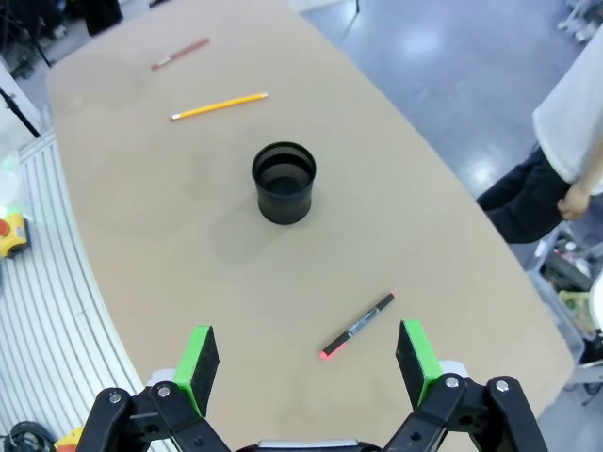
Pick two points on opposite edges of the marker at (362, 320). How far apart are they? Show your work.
Physical size ≈ 13.4 cm
Opposite edges: (321, 357), (392, 294)
Size in the image = √((392 - 321)² + (357 - 294)²) = 95 px
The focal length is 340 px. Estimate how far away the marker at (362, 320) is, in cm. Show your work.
Distance from the camera = focal length × physical size / size in the image = 340 × 13.4 / 95 = 48.0 cm
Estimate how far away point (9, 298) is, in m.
0.57
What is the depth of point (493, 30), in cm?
221.7
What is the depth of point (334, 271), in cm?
48.9
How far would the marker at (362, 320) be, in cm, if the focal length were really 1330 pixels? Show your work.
Distance from the camera = focal length × physical size / size in the image = 1330 × 13.4 / 95 = 187.6 cm
